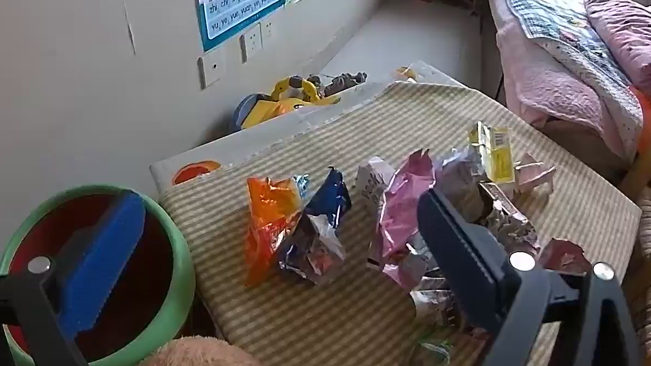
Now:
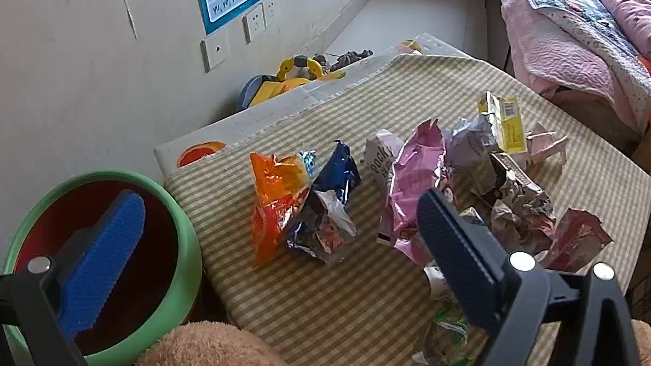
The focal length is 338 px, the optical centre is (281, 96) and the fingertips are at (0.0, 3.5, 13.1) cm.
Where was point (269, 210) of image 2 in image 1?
[263, 232]
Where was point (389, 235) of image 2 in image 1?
[377, 260]
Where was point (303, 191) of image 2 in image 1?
[296, 214]
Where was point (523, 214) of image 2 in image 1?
[507, 243]
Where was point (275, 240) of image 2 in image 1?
[267, 261]
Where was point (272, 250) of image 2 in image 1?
[264, 271]
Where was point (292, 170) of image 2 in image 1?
[286, 194]
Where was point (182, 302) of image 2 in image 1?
[175, 318]
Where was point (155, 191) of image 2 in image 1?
[150, 207]
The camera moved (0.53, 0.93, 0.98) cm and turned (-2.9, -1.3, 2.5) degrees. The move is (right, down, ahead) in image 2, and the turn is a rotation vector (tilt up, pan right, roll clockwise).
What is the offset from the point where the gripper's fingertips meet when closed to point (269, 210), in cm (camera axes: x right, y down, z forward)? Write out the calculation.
Same point in image 1: (263, 232)
Lens distortion: small
Corrected for the turn = (263, 232) rotated by (2.9, 1.3, -2.5) degrees = (276, 213)
Parallax in x = 276 − 269 = 7 px, too small to triangulate
Estimated depth ≈ 26.2 cm
Right of the camera ≈ -1.0 cm
Down from the camera ≈ 9.2 cm
From the fingertips = (right, down, depth) − fingertips = (-1.0, 9.2, 26.2) − (0.0, 3.5, 13.1) = (-1.0, 5.7, 13.1) cm
Is that point where the fingertips would close? no
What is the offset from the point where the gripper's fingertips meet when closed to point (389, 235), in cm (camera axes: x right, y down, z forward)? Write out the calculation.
Same point in image 1: (377, 260)
Lens distortion: too large to triangulate
Estimated depth ≈ 22.6 cm
Right of the camera ≈ 7.9 cm
Down from the camera ≈ 10.3 cm
From the fingertips = (right, down, depth) − fingertips = (7.9, 10.3, 22.6) − (0.0, 3.5, 13.1) = (7.9, 6.8, 9.5) cm
Is that point where the fingertips would close? no
